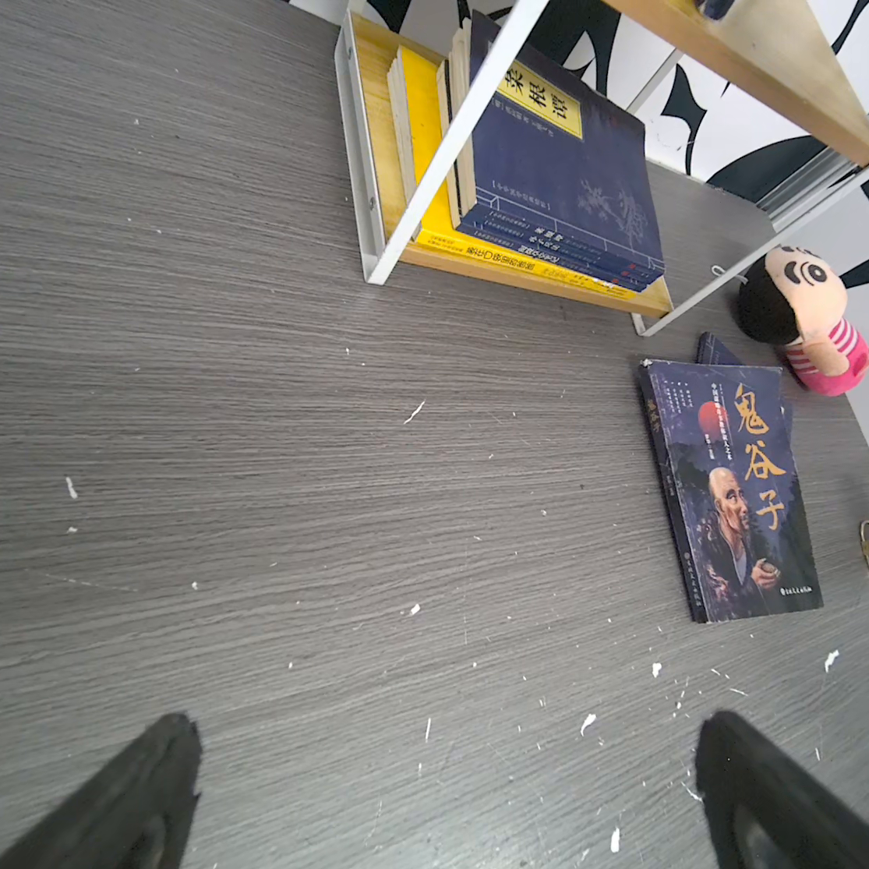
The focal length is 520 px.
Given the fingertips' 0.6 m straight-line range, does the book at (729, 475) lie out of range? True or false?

false

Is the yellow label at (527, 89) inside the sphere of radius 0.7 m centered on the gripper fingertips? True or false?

true

